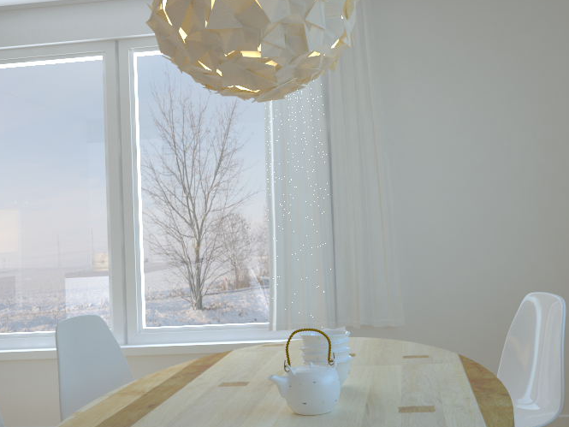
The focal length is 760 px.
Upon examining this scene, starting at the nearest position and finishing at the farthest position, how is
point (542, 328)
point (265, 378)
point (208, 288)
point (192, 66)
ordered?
point (192, 66) → point (265, 378) → point (542, 328) → point (208, 288)

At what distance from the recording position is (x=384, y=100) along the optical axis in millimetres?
4469

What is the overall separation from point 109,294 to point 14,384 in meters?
0.79

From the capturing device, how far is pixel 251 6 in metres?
1.97

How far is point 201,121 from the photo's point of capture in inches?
187

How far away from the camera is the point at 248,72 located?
6.91 feet

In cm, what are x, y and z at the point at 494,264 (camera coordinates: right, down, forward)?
(121, 29, 436)

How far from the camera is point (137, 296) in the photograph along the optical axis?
4774 mm

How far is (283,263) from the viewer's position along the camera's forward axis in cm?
448

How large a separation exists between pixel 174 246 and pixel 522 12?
253 centimetres

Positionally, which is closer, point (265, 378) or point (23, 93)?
point (265, 378)

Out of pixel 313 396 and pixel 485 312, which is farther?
pixel 485 312

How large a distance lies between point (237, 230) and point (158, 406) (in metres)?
2.57

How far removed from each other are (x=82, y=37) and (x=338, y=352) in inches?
130

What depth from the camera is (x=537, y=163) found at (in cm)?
433

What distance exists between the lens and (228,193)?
471 centimetres

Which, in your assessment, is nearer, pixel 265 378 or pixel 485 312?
pixel 265 378

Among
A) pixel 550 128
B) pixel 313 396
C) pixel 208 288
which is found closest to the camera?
pixel 313 396

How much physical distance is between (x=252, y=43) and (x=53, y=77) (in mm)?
3244

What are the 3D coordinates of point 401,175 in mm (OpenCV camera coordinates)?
(692, -223, 4449)

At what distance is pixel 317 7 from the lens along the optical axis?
2.03 meters

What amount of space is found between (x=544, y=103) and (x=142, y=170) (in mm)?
2480

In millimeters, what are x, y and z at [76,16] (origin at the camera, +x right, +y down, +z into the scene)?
(-1327, -1255, 4784)
